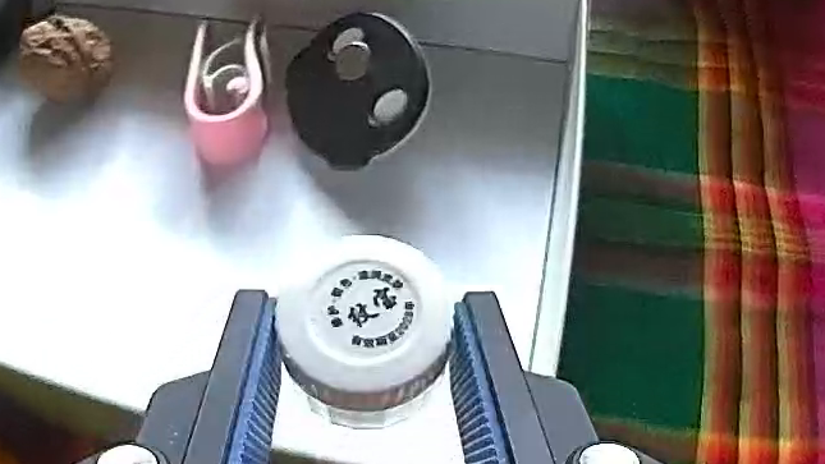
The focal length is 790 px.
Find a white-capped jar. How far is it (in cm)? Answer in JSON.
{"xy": [363, 329], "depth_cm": 11.2}
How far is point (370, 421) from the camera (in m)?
0.115
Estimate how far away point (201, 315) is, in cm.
18.6
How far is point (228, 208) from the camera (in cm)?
20.7
